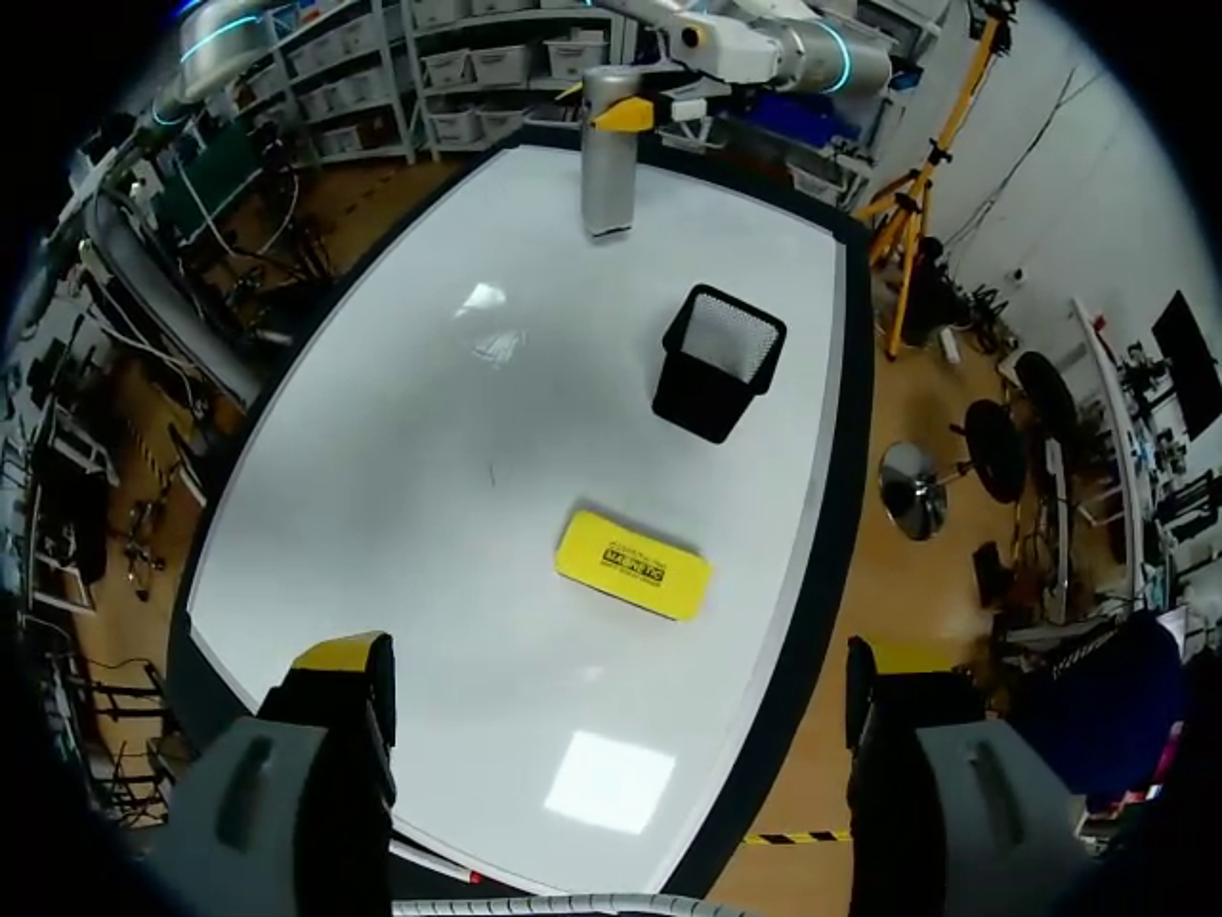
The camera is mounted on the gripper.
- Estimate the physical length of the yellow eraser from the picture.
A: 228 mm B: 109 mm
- B
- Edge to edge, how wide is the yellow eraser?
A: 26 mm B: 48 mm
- B
